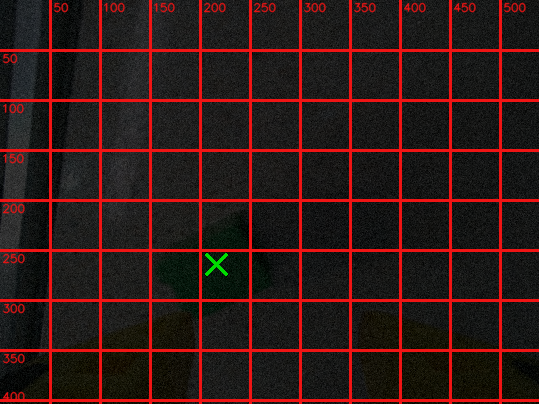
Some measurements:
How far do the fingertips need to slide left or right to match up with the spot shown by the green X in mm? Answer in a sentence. For the fingers to line up with the spot shown by the green X, the hand should shift 24 millimeters to the left.
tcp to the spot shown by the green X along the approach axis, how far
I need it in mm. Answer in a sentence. Along where the gripper points, the separation between its tips and the spot shown by the green X is 42 millimeters.
